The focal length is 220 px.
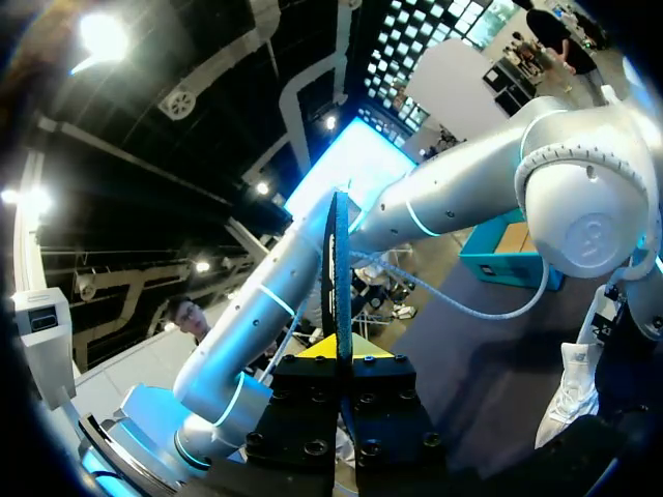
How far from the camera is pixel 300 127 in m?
5.465

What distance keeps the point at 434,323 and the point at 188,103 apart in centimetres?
515.0

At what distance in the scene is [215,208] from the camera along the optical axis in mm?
5242

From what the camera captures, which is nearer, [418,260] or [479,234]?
[479,234]

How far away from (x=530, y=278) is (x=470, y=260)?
238mm

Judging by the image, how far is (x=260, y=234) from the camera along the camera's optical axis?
685.1 centimetres

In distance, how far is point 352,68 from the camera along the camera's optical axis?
4.758 meters

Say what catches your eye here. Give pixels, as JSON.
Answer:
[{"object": "shoe", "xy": [575, 383]}, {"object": "insole", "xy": [340, 269]}]

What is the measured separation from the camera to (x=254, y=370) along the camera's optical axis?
104.6 cm

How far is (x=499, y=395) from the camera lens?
12.74 inches

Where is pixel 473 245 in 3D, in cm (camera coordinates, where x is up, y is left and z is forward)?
(3.2, -47.3, 70.9)

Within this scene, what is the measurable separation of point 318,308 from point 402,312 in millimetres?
1191

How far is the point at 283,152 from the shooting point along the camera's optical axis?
18.762 ft

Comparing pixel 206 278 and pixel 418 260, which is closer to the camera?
pixel 418 260

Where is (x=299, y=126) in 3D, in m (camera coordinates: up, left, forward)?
(3.678, 1.325, 5.414)

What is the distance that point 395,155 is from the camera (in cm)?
158.3

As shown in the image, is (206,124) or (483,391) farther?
(206,124)

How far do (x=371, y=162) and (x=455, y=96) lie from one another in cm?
464.5
